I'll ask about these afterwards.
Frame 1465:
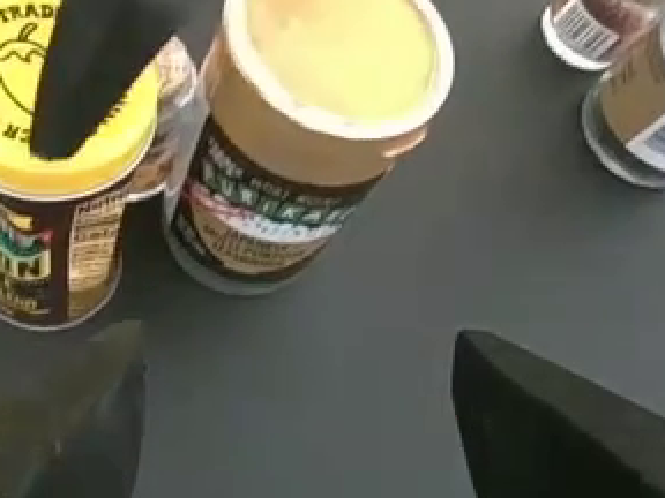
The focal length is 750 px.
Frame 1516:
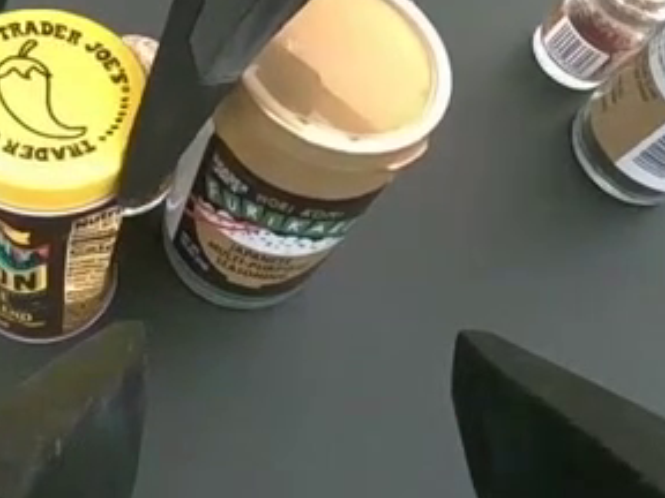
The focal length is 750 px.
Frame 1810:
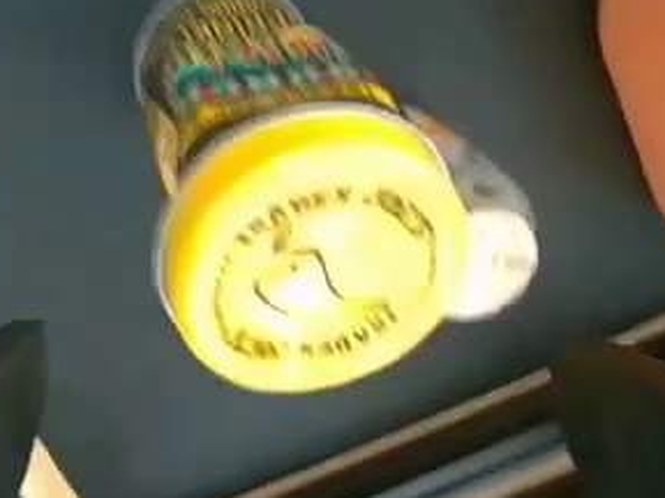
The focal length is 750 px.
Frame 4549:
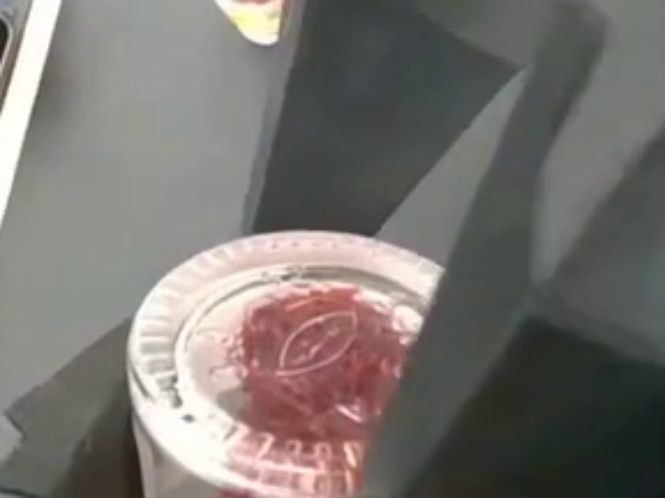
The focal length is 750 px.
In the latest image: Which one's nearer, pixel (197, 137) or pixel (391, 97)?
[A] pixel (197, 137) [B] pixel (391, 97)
B
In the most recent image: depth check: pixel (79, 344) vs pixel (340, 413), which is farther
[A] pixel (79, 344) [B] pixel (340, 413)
A
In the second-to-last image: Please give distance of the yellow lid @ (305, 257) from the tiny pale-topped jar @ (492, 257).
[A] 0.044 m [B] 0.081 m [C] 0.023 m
B
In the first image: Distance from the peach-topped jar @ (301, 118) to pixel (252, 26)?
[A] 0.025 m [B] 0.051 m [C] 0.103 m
A
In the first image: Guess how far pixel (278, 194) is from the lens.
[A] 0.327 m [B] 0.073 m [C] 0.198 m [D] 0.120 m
C
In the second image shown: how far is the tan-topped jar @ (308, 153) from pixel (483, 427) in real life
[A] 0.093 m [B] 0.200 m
A
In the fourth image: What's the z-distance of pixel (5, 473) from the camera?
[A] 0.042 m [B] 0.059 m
B
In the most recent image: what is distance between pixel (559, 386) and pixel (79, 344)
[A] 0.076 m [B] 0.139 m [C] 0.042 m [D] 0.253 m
D
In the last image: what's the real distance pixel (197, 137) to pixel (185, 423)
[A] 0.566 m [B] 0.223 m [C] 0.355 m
B
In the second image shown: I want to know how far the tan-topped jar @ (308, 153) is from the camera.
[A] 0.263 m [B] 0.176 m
B
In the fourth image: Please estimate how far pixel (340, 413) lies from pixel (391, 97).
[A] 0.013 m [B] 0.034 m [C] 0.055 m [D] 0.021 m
C
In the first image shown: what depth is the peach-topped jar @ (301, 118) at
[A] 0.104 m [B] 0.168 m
B
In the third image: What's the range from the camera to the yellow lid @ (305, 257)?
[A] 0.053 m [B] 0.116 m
B
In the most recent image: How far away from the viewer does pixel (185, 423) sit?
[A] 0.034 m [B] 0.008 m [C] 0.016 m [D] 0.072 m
D
